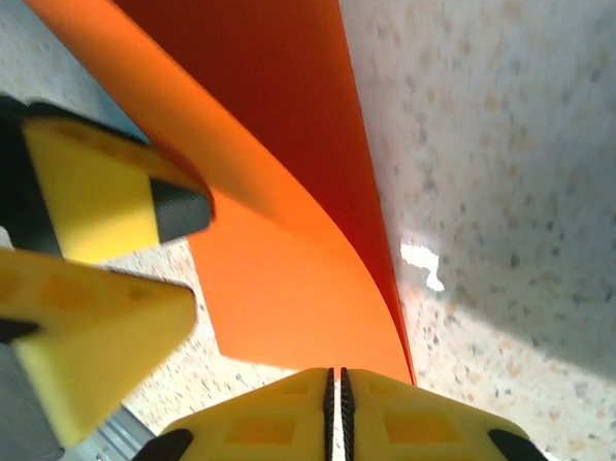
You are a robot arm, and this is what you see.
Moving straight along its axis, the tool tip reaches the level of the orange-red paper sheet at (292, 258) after 5.0 cm.
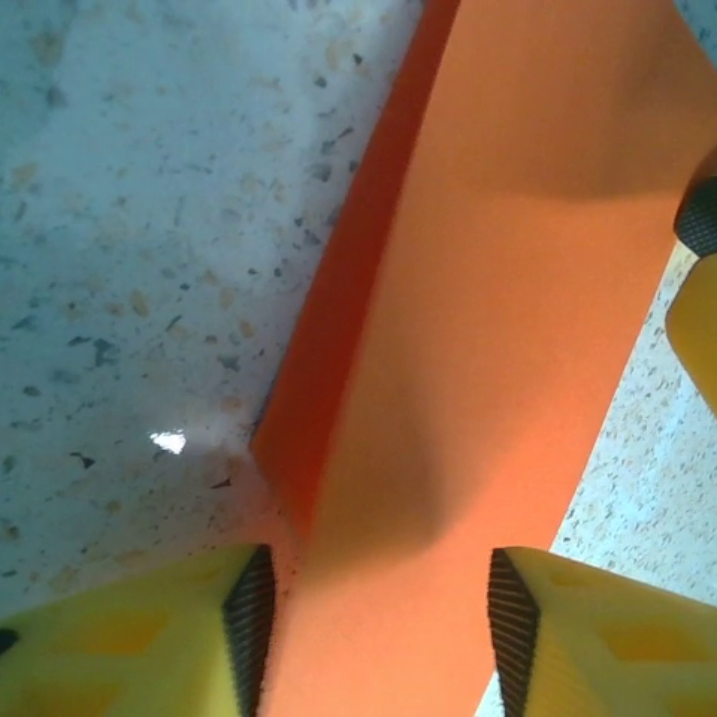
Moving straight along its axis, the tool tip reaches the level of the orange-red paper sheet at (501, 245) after 3.0 cm.
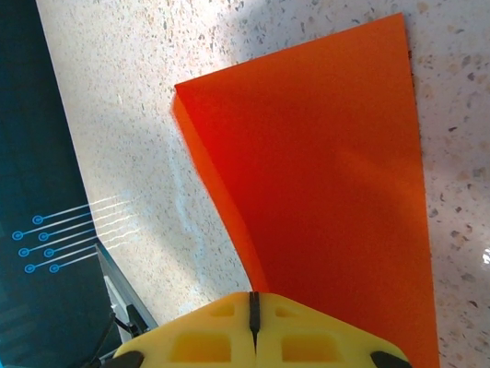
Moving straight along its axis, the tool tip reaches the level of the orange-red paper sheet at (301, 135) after 5.6 cm.
